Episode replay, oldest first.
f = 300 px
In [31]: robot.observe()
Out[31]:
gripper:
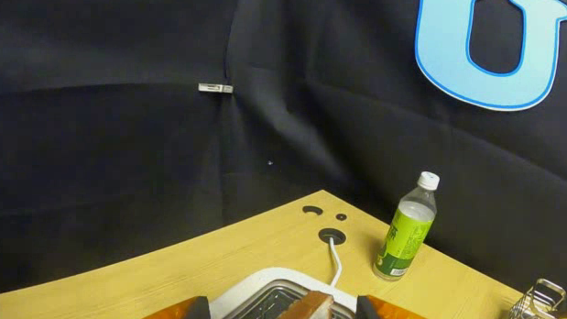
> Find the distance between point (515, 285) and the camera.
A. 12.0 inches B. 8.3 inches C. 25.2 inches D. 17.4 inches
D.
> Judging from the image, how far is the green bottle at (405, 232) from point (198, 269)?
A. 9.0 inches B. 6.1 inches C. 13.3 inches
C.
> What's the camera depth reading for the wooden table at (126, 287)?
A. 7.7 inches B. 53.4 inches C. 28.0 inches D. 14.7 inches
D.
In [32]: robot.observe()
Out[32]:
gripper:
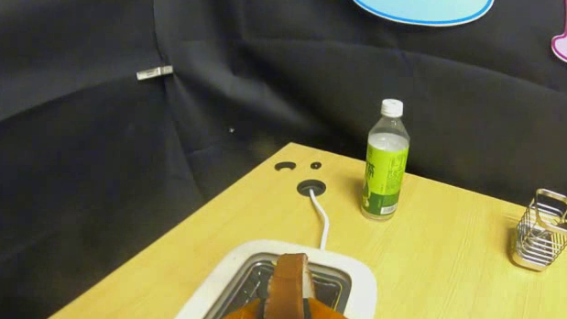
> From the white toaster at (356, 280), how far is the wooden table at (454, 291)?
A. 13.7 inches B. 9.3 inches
B.
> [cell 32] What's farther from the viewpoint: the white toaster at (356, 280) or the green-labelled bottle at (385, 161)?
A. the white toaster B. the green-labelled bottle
B.
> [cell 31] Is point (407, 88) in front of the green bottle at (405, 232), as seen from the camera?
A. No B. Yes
A.
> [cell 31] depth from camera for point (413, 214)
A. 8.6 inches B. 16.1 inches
B.
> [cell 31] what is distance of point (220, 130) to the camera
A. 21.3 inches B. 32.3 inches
B.
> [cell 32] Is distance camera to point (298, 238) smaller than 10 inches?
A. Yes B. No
B.
